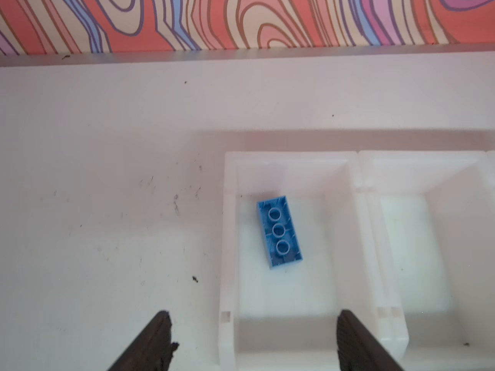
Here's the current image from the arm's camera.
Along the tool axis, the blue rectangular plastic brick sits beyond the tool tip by 0.154 m.
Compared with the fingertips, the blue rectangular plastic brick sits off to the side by 0.028 m right.
